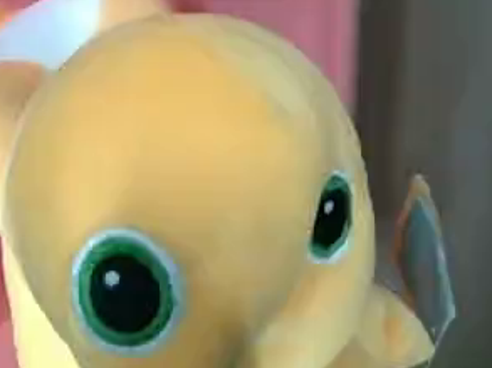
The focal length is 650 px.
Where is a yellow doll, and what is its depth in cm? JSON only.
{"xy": [170, 182], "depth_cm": 11.7}
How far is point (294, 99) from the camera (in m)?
0.135
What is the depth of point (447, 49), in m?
0.353
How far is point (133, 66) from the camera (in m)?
0.127
